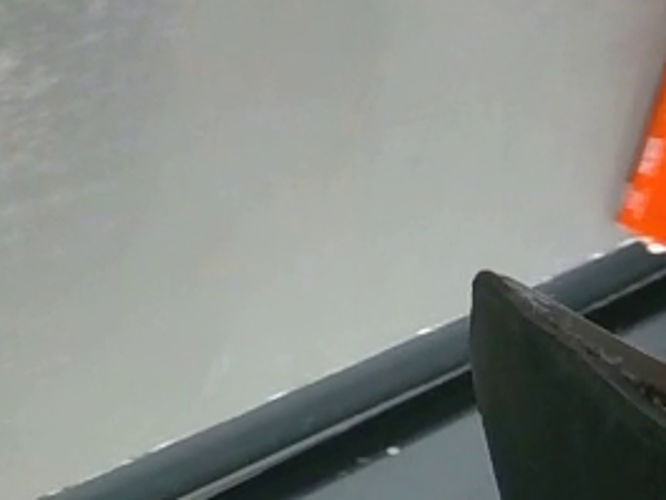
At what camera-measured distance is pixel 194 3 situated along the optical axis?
215 millimetres

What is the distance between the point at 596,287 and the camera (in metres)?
0.40

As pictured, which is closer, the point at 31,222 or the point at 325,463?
the point at 31,222

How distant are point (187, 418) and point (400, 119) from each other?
10.0 cm

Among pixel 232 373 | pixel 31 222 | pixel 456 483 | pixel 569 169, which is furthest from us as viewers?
pixel 456 483

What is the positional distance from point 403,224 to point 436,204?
1.3 cm

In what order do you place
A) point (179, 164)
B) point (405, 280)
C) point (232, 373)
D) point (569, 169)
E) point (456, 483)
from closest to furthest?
point (179, 164) → point (232, 373) → point (405, 280) → point (569, 169) → point (456, 483)

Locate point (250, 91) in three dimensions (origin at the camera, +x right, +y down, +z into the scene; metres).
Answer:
(-0.020, -0.038, 0.235)

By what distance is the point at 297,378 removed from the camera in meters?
0.29

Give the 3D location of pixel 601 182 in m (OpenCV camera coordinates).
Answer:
(0.091, -0.024, 0.355)

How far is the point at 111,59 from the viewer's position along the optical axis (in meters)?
0.21

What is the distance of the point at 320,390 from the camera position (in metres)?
0.32

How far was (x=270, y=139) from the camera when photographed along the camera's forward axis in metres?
0.25

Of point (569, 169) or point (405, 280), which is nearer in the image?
point (405, 280)

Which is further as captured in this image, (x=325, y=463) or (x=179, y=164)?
(x=325, y=463)

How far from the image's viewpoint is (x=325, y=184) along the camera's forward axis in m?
0.27

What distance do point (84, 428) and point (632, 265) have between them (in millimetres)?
241

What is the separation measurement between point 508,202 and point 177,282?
125 mm

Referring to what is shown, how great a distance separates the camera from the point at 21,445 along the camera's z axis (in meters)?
0.23

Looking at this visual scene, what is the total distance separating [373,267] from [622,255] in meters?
0.14

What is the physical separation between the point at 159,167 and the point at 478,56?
10.7cm

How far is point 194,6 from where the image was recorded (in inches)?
8.48

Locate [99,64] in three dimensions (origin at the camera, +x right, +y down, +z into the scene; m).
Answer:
(-0.050, -0.040, 0.205)
